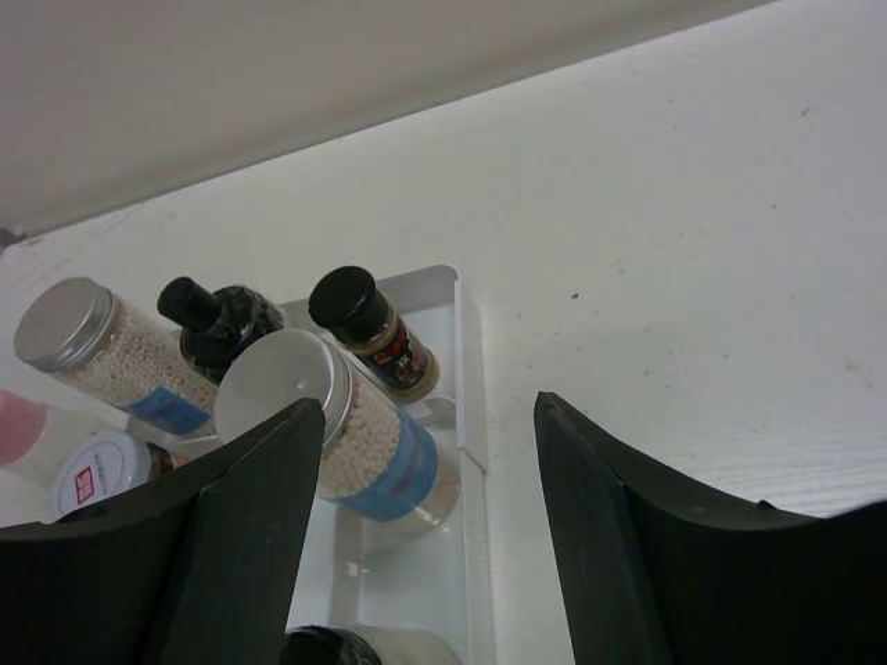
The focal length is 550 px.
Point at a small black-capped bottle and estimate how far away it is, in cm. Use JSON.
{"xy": [347, 304], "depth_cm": 29.5}
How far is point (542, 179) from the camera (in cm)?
44.2
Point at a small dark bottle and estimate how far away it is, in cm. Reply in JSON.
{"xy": [223, 322], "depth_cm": 30.6}
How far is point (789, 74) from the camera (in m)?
0.410
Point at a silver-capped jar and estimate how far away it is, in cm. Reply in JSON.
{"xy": [81, 333], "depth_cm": 29.5}
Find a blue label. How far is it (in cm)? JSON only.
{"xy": [402, 488], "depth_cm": 26.8}
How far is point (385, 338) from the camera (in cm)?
31.8
